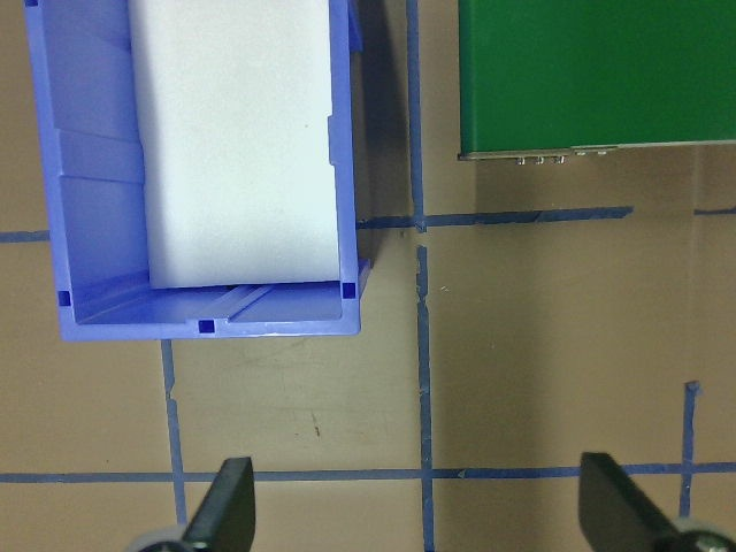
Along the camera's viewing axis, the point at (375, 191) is 46.8 cm out.
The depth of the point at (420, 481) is 50.4 cm.
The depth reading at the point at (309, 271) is 44.6 cm.
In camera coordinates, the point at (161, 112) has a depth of 43.5 cm.
